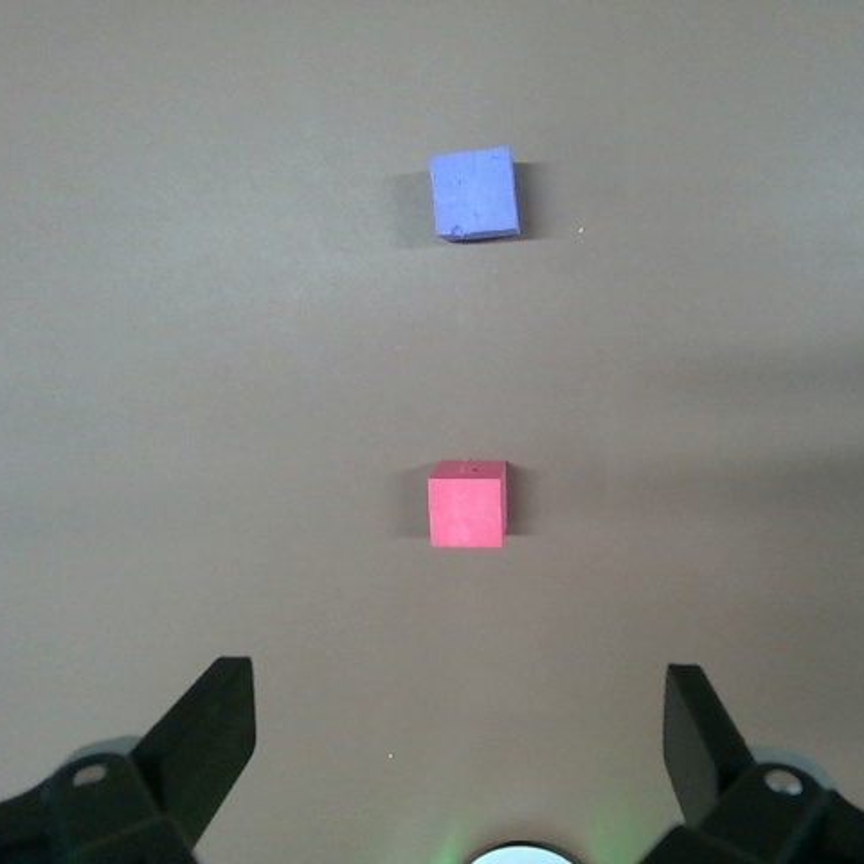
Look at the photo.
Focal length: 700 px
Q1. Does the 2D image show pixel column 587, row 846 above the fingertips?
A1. No.

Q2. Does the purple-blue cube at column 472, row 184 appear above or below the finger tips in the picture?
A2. Above.

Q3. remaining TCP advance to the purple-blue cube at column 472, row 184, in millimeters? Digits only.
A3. 371

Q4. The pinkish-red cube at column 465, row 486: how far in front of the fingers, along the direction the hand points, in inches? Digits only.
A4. 15.9

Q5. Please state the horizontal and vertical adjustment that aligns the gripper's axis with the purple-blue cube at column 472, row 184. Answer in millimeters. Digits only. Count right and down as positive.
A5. -14, -219

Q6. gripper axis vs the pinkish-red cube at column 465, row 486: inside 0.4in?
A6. No.

